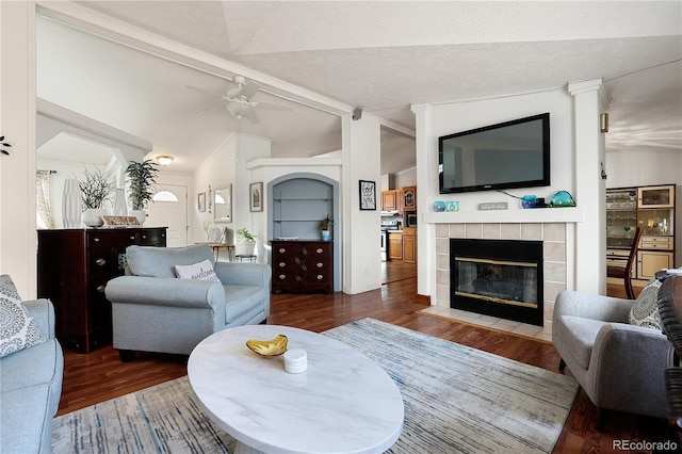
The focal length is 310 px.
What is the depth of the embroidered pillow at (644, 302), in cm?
174.5
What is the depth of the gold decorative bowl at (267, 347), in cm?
147.3
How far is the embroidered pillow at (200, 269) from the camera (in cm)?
262.9
